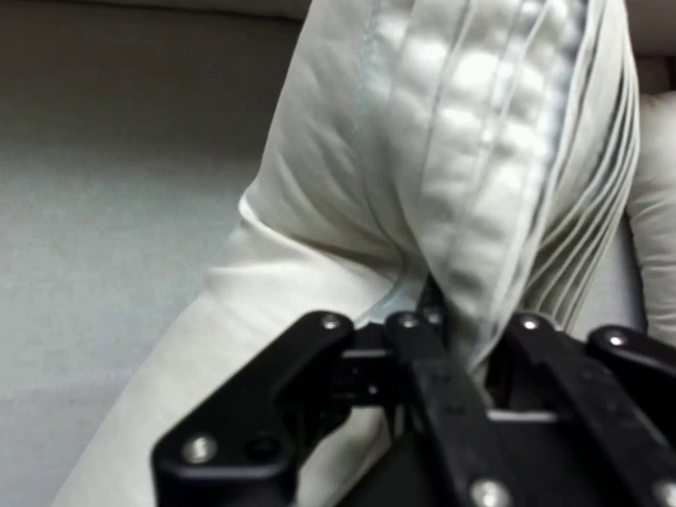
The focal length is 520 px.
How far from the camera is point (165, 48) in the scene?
454 mm

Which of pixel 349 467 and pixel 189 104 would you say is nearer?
pixel 349 467

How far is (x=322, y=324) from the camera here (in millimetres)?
124

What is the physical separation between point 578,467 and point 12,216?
44.2 cm

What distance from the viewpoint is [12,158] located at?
0.41 m

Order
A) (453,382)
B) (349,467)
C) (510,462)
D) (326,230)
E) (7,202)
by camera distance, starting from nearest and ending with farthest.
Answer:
(510,462) → (453,382) → (349,467) → (326,230) → (7,202)

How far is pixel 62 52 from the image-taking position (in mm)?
433

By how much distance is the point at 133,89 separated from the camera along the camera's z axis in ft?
1.45

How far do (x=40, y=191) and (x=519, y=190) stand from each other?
1.317ft

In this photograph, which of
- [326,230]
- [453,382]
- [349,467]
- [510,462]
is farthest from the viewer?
[326,230]

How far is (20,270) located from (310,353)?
1.242 feet

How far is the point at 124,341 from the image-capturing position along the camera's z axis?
1.374 ft

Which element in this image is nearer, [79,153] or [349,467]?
[349,467]

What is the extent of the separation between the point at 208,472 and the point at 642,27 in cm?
61.1

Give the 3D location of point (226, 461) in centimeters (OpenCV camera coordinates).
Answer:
(-1.8, 3.4, 8.4)

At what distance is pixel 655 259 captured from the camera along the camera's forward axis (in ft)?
1.57

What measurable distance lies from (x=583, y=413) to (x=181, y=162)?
413 mm

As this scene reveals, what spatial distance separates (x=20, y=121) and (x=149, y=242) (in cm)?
13.7

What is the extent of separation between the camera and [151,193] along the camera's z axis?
1.432 ft

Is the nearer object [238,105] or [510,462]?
[510,462]

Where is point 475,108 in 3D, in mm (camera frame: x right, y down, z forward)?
(36, -38, 133)

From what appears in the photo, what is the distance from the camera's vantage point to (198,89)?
45.7 cm

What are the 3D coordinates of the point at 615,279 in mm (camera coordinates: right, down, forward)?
(288, 27, 529)
